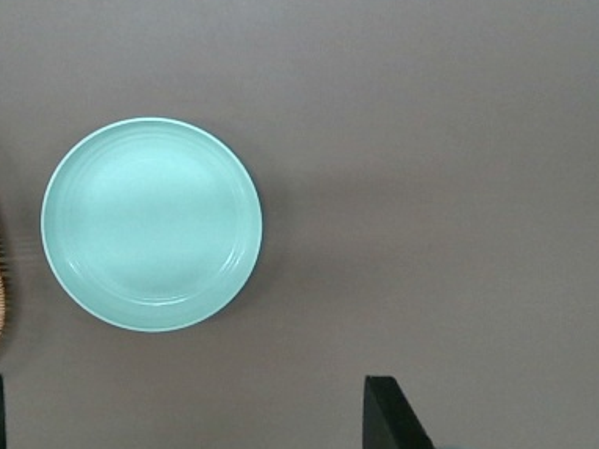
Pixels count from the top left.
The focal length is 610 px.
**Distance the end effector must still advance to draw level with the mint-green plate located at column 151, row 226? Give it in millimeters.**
402mm or so.

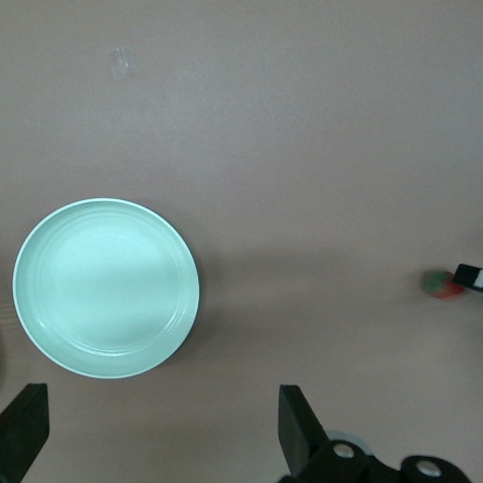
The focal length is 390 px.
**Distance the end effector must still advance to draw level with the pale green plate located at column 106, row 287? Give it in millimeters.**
271mm or so.

